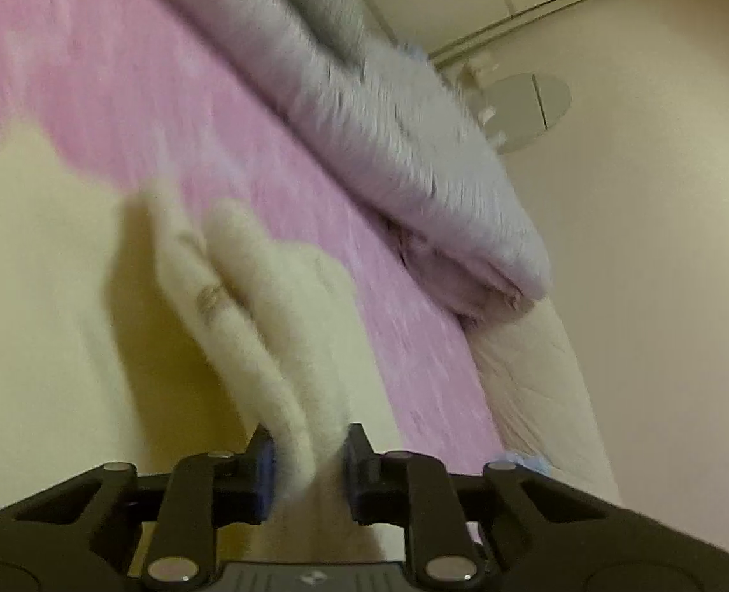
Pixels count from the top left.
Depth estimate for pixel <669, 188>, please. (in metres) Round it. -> The depth is 1.40 metres.
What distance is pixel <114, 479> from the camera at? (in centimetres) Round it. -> Its depth is about 8 centimetres.
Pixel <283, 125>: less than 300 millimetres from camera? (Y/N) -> N
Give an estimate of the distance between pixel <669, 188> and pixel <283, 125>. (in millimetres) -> 1419 millimetres
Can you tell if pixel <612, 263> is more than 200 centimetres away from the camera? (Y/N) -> N
